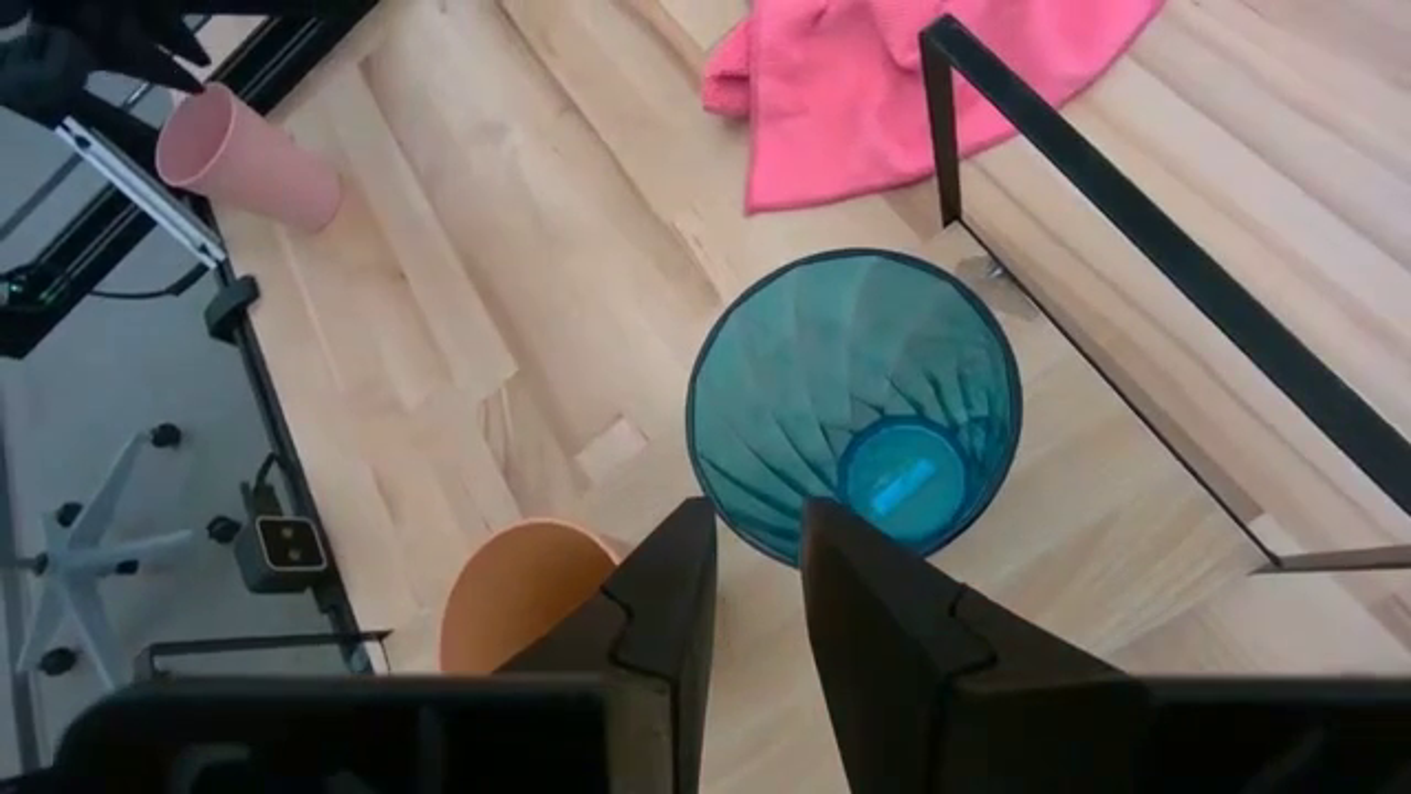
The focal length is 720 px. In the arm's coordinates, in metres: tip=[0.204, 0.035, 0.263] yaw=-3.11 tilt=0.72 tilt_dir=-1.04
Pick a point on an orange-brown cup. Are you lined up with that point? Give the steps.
Orange-brown cup: at (541, 565)
Going straight down, the gripper lands at: (939, 573)
Offset right in the image ≈ -0.144 m
Offset up in the image ≈ 0.000 m
Image right, in the arm's axes = (cos(yaw), sin(yaw)) = (cos(-3.11), sin(-3.11)) = (-1.000, -0.032)
Image up, in the arm's axes = (-sin(yaw), cos(yaw)) = (0.032, -1.000)
Move = offset right * image right + offset up * image up = -0.144 * (-1.000, -0.032) + 0.000 * (0.032, -1.000) = (0.144, 0.005) m
New position = tip + move = (0.204, 0.035) + (0.144, 0.005) = (0.348, 0.040) m
Distance to move = sqrt(0.144^2 + 0.005^2) = 0.144 m
Lined up (within 0.02 m)? 0.144 >= 0.02, so no
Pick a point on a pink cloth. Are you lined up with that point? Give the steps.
Pink cloth: at (816, 65)
Going straight down, the gripper lands at: (939, 573)
Offset right in the image ≈ -0.050 m
Offset up in the image ≈ 0.312 m
Image right, in the arm's axes = (cos(yaw), sin(yaw)) = (cos(-3.11), sin(-3.11)) = (-1.000, -0.032)
Image up, in the arm's axes = (-sin(yaw), cos(yaw)) = (0.032, -1.000)
Move = offset right * image right + offset up * image up = -0.050 * (-1.000, -0.032) + 0.312 * (0.032, -1.000) = (0.060, -0.310) m
New position = tip + move = (0.204, 0.035) + (0.060, -0.310) = (0.264, -0.275) m
Distance to move = sqrt(0.060^2 + (-0.310)^2) = 0.316 m
Lined up (within 0.02 m)? 0.316 >= 0.02, so no
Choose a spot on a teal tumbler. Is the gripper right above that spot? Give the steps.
Teal tumbler: at (790, 398)
Going straight down, the gripper lands at: (939, 573)
Offset right in the image ≈ -0.025 m
Offset up in the image ≈ 0.048 m
Image right, in the arm's axes = (cos(yaw), sin(yaw)) = (cos(-3.11), sin(-3.11)) = (-1.000, -0.032)
Image up, in the arm's axes = (-sin(yaw), cos(yaw)) = (0.032, -1.000)
Move = offset right * image right + offset up * image up = -0.025 * (-1.000, -0.032) + 0.048 * (0.032, -1.000) = (0.027, -0.047) m
New position = tip + move = (0.204, 0.035) + (0.027, -0.047) = (0.231, -0.012) m
Distance to move = sqrt(0.027^2 + (-0.047)^2) = 0.054 m
Lined up (within 0.02 m)? 0.054 >= 0.02, so no
